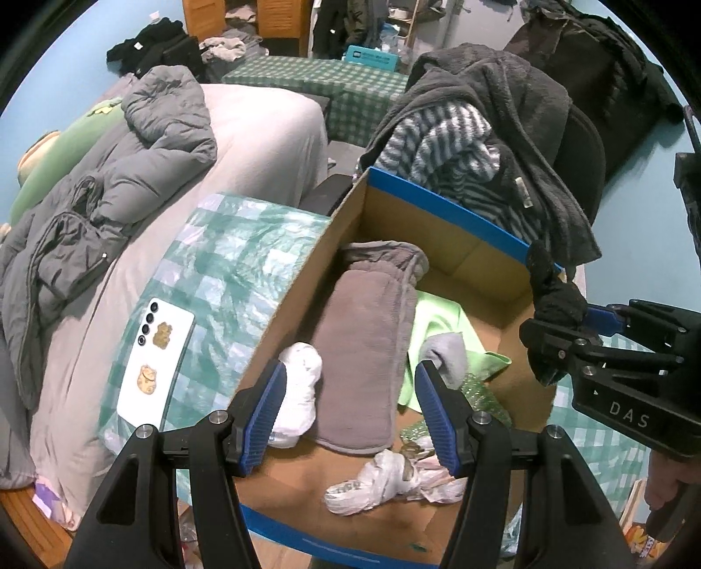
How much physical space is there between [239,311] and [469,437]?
0.27 meters

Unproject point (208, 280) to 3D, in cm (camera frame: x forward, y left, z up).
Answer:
(28.9, 16.7, 1.7)

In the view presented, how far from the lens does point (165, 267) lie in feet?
0.94

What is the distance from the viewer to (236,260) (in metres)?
0.30

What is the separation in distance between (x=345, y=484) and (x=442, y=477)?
91mm

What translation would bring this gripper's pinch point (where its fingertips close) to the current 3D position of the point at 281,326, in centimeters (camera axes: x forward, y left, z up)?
(6.4, 5.0, 1.1)

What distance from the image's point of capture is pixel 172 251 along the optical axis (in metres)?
0.29

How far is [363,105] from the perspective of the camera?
3.664 ft

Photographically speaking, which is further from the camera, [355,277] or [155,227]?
[155,227]

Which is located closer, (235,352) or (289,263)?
(235,352)

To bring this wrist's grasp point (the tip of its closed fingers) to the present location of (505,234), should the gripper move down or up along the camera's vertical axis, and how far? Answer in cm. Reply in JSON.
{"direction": "up", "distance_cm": 9.1}

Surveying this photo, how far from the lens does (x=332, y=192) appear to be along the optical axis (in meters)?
0.45

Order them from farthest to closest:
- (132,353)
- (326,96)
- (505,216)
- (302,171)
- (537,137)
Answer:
1. (326,96)
2. (302,171)
3. (505,216)
4. (537,137)
5. (132,353)

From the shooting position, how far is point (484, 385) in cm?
23.4

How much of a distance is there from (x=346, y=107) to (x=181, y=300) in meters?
1.33

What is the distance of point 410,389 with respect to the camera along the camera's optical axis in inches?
9.96

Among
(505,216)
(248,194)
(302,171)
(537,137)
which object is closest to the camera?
(537,137)

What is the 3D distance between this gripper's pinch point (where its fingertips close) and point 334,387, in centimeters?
10.9

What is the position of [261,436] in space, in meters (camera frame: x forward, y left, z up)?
(0.078, 0.029, -0.048)

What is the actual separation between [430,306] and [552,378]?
17.7 centimetres

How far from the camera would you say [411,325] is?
25.8cm

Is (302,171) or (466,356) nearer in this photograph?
(466,356)

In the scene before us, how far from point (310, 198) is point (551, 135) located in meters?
0.47

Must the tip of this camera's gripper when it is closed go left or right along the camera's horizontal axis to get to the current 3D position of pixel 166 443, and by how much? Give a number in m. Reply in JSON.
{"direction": "left", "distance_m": 0.059}

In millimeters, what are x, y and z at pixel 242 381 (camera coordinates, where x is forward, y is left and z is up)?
(157, 69, -56)

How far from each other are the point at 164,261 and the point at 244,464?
323mm

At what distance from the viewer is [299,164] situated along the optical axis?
93.7 centimetres
